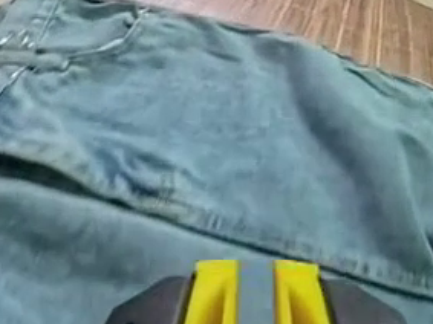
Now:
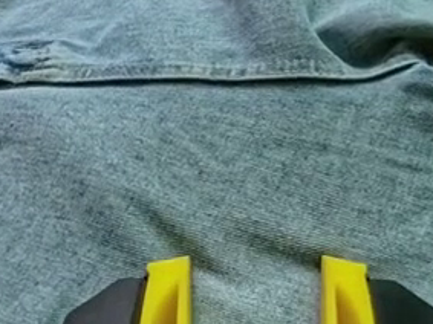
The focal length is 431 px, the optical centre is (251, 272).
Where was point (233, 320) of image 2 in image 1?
out of view
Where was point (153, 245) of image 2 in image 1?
out of view
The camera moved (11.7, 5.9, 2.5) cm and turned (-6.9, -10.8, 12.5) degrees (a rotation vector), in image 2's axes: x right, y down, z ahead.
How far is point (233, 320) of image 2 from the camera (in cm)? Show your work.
Same point in image 1: out of view, so can't triangulate
Depth ≈ 16.1 cm
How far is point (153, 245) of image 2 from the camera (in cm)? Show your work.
Same point in image 1: out of view, so can't triangulate
Depth ≈ 17.8 cm
